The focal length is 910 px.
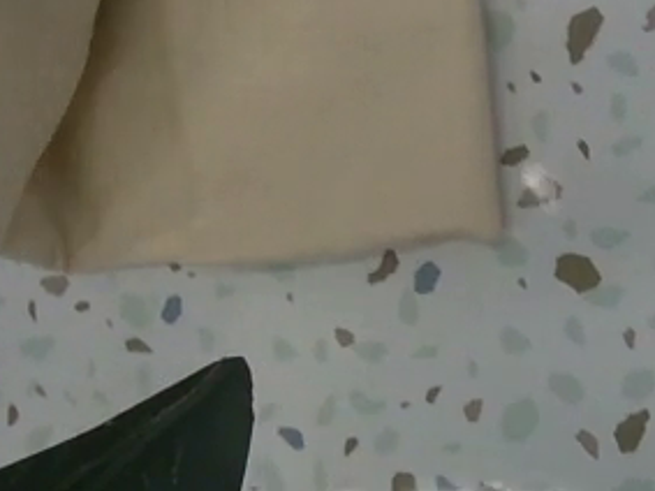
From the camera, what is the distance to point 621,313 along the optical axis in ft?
1.202

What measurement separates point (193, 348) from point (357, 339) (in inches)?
3.75

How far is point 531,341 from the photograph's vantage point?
15.23 inches

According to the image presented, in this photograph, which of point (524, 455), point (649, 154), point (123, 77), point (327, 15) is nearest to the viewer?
point (649, 154)

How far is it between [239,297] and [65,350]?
0.387ft

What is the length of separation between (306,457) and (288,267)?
0.301 feet

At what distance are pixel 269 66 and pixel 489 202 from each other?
126 millimetres

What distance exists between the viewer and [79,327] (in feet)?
1.710

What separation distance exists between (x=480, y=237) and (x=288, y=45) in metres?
0.124

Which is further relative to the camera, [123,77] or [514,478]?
[123,77]

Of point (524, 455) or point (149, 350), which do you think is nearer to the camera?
point (524, 455)

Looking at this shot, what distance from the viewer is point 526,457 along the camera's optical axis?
38.7cm

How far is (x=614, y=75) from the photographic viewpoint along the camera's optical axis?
0.370 meters

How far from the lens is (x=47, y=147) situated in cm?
49.6

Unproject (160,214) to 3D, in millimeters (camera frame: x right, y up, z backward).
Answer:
(-83, 16, -489)

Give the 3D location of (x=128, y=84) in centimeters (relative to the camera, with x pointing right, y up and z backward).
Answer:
(-9.6, 8.0, -48.0)

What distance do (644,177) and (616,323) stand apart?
6.2 cm

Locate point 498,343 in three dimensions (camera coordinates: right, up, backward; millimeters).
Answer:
(75, -43, -395)

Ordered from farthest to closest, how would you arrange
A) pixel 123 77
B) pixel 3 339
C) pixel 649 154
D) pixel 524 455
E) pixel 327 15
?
pixel 3 339 → pixel 123 77 → pixel 327 15 → pixel 524 455 → pixel 649 154

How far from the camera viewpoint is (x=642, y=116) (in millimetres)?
364

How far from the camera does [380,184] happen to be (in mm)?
407

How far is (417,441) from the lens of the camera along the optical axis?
0.414 metres
